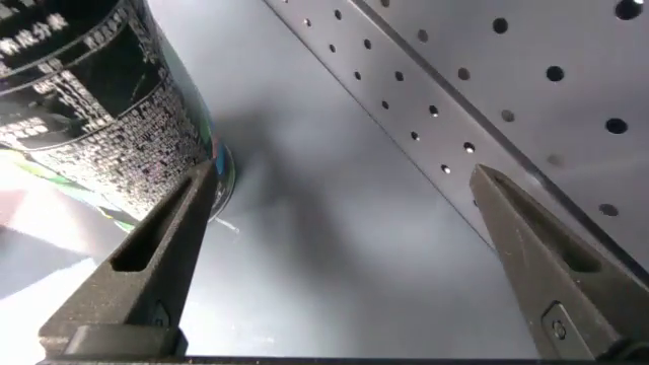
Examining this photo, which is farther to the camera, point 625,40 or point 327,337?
point 327,337

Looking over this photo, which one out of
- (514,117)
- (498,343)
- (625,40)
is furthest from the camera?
(498,343)

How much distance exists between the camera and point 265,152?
0.193 metres

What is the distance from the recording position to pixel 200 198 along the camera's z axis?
0.103 meters

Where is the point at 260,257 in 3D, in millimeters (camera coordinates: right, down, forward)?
(-30, 36, 170)

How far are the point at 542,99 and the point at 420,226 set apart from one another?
94 millimetres

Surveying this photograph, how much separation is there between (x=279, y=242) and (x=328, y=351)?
2.25 inches

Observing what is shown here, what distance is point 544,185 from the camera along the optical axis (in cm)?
12.6

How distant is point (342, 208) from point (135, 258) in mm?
118

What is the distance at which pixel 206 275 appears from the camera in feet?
0.539

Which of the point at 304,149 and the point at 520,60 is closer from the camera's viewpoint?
the point at 520,60

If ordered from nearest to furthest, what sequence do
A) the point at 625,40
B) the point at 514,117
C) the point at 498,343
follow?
the point at 625,40, the point at 514,117, the point at 498,343

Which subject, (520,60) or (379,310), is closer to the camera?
(520,60)

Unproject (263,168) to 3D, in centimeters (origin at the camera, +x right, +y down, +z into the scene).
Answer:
(-3.2, -1.0, 18.9)

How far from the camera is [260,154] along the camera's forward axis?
192mm

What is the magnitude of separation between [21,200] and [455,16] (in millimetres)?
213

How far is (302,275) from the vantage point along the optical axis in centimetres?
16.9

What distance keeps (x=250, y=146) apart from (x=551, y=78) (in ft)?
0.475

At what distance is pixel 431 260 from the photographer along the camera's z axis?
179mm

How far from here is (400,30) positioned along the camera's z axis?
13.5 cm

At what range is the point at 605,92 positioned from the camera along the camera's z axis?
0.304 ft

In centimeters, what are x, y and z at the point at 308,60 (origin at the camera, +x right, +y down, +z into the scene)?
(-0.6, -7.6, 20.0)

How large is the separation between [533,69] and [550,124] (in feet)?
0.065
